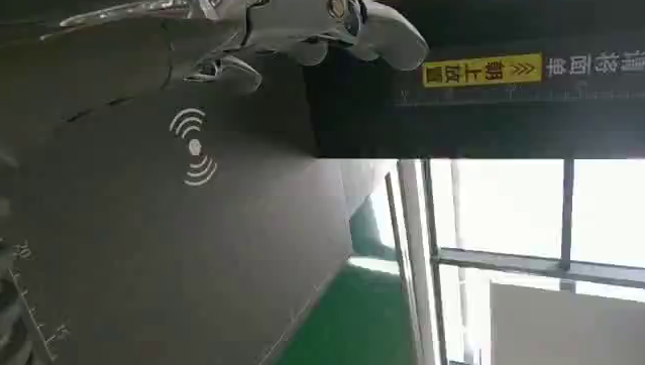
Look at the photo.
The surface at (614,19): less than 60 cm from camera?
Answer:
yep
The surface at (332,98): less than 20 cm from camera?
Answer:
nope
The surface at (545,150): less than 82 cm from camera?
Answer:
yep
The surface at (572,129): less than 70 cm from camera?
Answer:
yep
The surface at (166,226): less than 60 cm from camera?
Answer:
yep
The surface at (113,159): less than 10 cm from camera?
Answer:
nope
